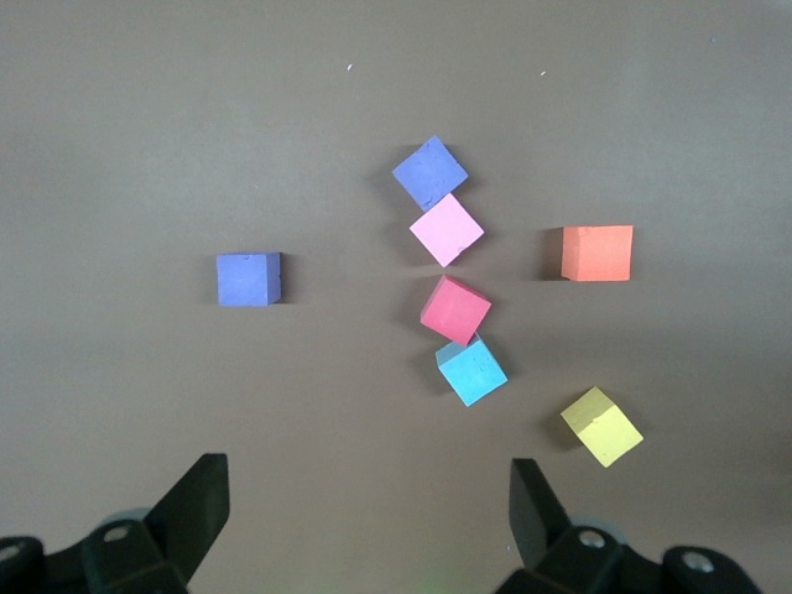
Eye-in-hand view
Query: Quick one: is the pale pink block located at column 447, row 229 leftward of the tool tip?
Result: no
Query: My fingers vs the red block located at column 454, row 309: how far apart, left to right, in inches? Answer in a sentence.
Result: Relative to the jaws, the side-to-side position of the red block located at column 454, row 309 is 2.9 inches to the right.
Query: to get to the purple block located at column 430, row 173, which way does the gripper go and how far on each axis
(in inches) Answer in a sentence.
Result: The gripper-frame move from the fingertips to the purple block located at column 430, row 173 is 1.7 inches to the right, 6.7 inches up and 15.0 inches forward.
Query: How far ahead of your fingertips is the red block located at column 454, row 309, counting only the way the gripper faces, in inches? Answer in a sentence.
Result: In the gripper's forward direction, the gap from the tips to the red block located at column 454, row 309 measures 15.5 inches.
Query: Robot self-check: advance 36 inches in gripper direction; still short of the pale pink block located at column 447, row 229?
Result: no
